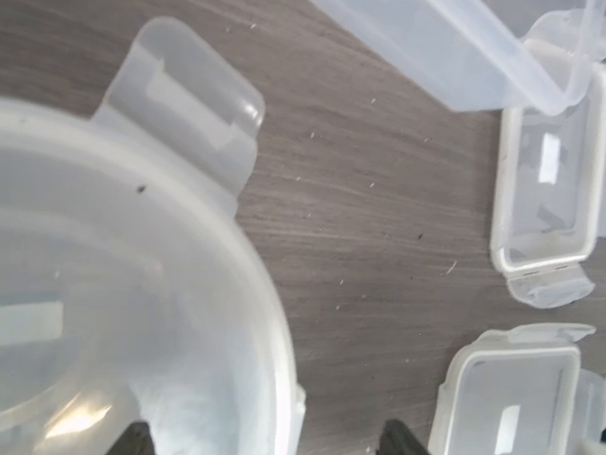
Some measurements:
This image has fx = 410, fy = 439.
- sensor-to-pixel x=457, y=208 distance: 31 centimetres.
- distance pixel x=220, y=34 to pixel x=457, y=208: 21 centimetres.
- closest to lens, pixel x=72, y=50 or pixel x=536, y=398: Pixel x=72, y=50.
- camera range to pixel x=220, y=34: 18 centimetres.
